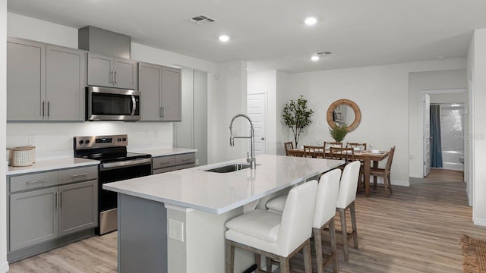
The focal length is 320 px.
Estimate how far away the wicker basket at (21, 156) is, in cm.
328.7
